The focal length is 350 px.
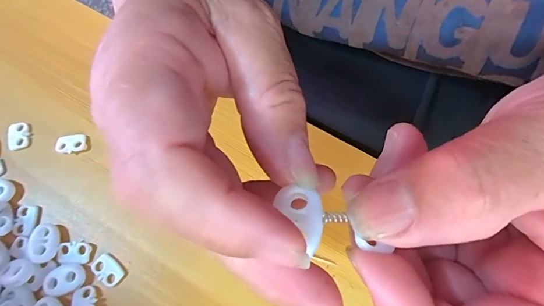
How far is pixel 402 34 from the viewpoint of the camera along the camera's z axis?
15.9 cm

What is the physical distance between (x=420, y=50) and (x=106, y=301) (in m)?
0.21

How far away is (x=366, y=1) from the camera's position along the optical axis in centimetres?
16.6

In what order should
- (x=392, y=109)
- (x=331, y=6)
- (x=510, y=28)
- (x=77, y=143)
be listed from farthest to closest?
(x=77, y=143) > (x=392, y=109) > (x=331, y=6) > (x=510, y=28)

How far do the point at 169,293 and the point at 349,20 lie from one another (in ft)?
0.58

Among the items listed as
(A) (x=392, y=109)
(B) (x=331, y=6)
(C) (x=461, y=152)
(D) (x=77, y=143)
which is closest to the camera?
(C) (x=461, y=152)

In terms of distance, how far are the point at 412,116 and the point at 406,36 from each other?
4.9 centimetres

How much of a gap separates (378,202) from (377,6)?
0.360ft

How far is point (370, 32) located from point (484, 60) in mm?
50

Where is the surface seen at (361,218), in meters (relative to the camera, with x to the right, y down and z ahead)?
(0.024, 0.017, 0.093)

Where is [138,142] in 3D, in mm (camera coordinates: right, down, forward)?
(-28, -2, 73)

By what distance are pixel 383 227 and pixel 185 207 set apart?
0.167 feet

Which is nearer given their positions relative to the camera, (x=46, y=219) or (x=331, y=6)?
(x=331, y=6)

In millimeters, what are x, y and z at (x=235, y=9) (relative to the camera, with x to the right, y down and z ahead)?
(-12, -45, 110)

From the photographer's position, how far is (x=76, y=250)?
20.2 centimetres

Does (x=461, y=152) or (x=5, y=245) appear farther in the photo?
(x=5, y=245)

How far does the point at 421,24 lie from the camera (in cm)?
15.5

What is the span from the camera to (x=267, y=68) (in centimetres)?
10.5

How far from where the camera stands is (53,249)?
20.0cm

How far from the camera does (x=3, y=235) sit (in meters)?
0.20

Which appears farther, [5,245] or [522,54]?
[5,245]

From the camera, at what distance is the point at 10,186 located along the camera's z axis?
214 mm

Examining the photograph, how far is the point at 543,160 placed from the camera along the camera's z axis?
79mm
